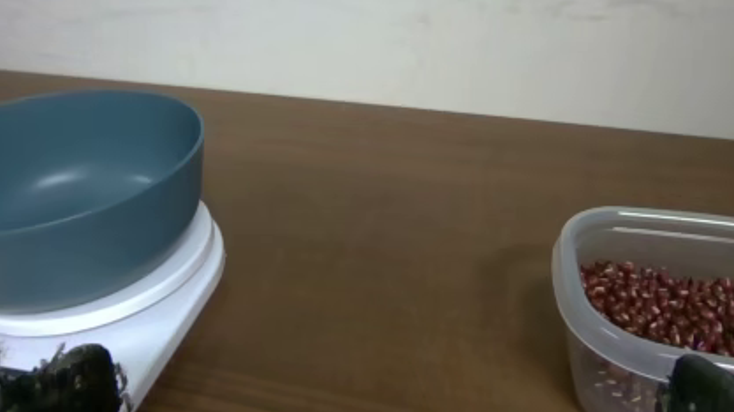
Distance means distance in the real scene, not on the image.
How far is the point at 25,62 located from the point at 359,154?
18.41 inches

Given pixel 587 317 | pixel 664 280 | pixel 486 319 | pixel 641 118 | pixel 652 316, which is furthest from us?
pixel 641 118

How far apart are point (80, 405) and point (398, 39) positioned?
0.548 metres

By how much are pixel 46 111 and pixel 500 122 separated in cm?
41.7

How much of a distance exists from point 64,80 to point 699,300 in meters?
0.701

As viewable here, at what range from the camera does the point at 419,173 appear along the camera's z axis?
1.662 ft

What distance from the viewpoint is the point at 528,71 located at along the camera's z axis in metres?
0.578

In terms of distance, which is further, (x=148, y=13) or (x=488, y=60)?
(x=148, y=13)

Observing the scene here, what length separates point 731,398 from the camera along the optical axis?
7.7 centimetres

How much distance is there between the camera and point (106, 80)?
27.37 inches

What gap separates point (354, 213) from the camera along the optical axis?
17.76 inches

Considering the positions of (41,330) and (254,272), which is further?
(254,272)

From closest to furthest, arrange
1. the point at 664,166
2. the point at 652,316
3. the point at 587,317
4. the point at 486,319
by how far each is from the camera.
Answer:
the point at 587,317 → the point at 652,316 → the point at 486,319 → the point at 664,166

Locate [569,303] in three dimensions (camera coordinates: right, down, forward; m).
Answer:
(0.093, 0.045, 0.261)

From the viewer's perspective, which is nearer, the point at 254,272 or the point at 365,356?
the point at 365,356

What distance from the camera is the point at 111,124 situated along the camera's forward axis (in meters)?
0.389

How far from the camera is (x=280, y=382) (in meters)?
0.314

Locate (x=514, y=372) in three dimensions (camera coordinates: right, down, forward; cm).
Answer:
(8.2, 9.1, 31.8)

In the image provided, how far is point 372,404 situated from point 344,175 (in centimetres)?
24.0

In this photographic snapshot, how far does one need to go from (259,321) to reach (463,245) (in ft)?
0.510

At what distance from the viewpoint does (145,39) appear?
0.658 meters

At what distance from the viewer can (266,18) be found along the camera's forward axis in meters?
0.611

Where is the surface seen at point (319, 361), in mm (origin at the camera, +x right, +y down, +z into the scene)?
(-26, 86, 326)
